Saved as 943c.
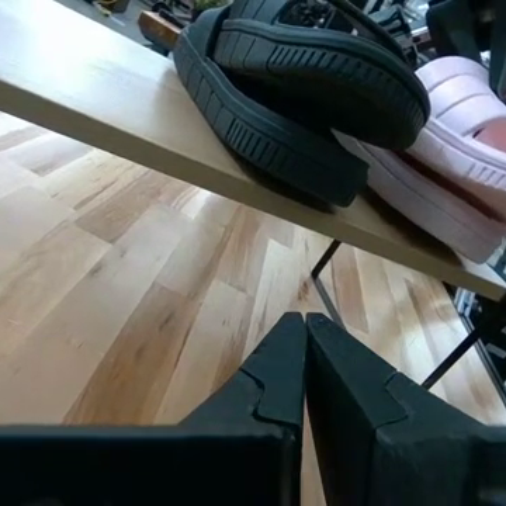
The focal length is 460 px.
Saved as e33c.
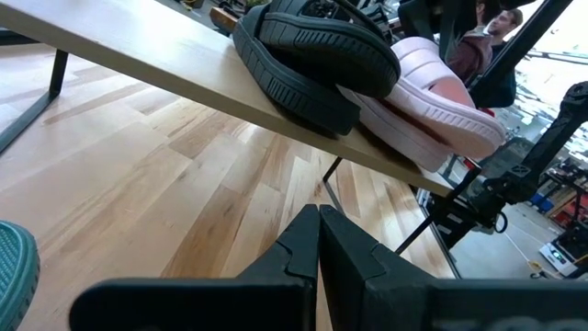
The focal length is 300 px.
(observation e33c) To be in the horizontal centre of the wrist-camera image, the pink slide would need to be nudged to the left.
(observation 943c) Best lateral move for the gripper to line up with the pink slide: right.
